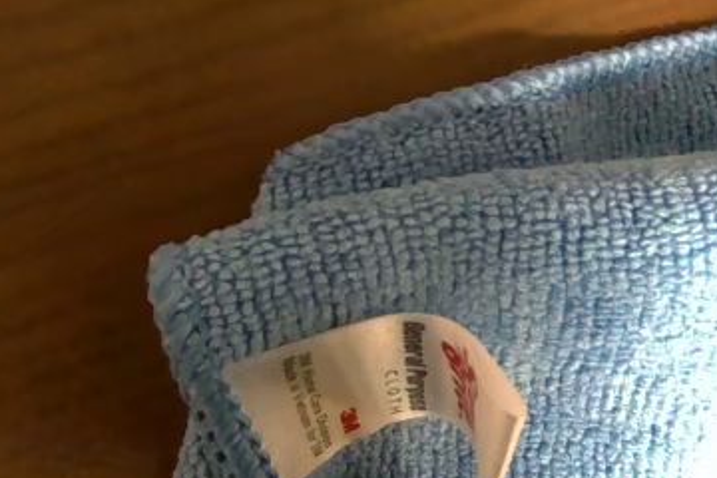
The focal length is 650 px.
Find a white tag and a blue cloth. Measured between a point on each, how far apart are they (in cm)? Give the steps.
White tag: at (393, 369), depth ~ 9.6 cm
Blue cloth: at (690, 210), depth ~ 9.7 cm
Difference in the image plane ~ 5.1 cm
Depth difference = 9.7 - 9.6 = 0.1 cm
Straight-line distance = sqrt(difference in the image plane**2 + depth difference**2) = sqrt(5.1**2 + 0.1**2) = 5.1 cm
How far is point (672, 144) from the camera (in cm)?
10.9
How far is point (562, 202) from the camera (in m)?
0.094
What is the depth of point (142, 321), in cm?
8.6
